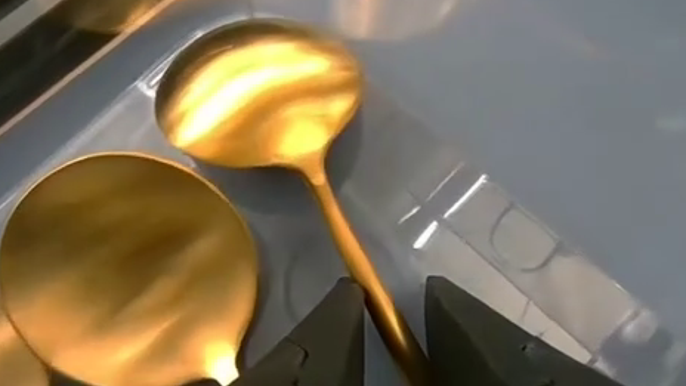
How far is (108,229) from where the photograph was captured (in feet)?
0.30

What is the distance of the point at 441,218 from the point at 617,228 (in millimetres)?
44

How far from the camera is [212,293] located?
0.10 m

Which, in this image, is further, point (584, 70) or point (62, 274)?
point (584, 70)

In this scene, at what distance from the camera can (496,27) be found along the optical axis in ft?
0.44

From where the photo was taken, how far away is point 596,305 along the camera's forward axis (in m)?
0.11

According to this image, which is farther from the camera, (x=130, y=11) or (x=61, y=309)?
(x=130, y=11)

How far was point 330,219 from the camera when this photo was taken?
104mm

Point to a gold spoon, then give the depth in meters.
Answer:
[260, 90], 0.108 meters

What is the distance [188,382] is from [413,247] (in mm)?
57

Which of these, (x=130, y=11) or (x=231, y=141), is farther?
(x=130, y=11)

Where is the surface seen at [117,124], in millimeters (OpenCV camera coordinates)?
(-59, -18, 127)

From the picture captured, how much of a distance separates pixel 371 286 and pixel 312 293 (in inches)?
0.72

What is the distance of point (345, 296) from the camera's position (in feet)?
0.30

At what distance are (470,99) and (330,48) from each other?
41mm

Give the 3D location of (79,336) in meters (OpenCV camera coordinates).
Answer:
(-0.049, 0.027, 0.089)

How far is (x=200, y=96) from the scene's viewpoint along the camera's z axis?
10.9cm

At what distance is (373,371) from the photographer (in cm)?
10.5
